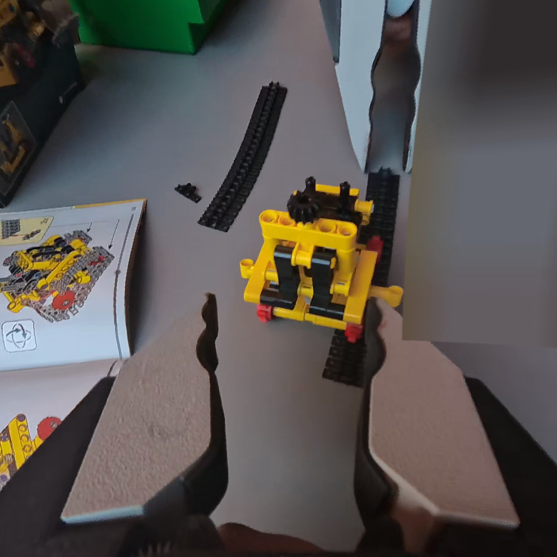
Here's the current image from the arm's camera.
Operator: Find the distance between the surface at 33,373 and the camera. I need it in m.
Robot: about 0.187m
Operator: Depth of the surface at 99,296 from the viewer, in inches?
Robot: about 7.9in
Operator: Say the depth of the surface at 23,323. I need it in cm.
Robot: about 19.4cm
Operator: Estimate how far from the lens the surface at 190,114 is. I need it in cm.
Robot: about 31.4cm
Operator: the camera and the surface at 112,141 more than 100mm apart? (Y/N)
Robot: Y
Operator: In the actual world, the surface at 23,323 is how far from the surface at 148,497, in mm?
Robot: about 174mm
